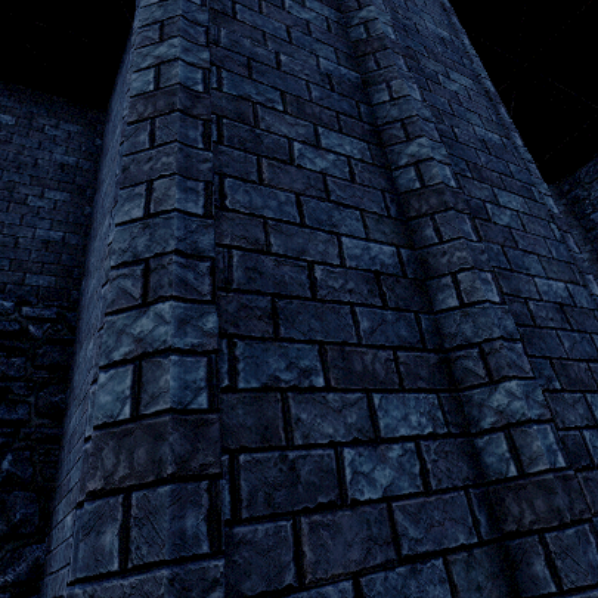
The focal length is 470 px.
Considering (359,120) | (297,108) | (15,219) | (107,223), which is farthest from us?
(15,219)

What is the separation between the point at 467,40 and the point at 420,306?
3.85m

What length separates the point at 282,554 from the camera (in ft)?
4.91

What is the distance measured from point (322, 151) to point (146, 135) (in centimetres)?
90

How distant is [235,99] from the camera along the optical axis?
232cm

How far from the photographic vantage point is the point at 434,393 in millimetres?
2065

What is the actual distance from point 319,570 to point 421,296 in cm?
126

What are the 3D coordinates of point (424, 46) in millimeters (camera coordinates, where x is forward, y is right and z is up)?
(3963, 1147, 2312)

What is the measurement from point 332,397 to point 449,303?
0.85 meters

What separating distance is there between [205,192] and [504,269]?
1.88 meters

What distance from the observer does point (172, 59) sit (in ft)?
7.37

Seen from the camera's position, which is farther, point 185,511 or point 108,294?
point 108,294

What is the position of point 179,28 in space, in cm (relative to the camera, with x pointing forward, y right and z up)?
(234, -62, 141)

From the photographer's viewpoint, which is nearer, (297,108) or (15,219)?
(297,108)

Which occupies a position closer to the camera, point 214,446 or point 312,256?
point 214,446

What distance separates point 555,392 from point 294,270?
159cm

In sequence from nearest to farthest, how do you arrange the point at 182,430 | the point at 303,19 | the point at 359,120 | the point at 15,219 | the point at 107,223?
the point at 182,430, the point at 359,120, the point at 303,19, the point at 107,223, the point at 15,219

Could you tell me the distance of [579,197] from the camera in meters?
11.9

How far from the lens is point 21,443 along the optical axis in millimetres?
5745

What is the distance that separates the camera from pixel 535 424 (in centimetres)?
200

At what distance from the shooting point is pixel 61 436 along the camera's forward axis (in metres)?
5.92

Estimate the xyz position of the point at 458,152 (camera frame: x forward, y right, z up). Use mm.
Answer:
(3258, 1171, 1075)

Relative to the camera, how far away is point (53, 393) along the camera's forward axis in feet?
20.1
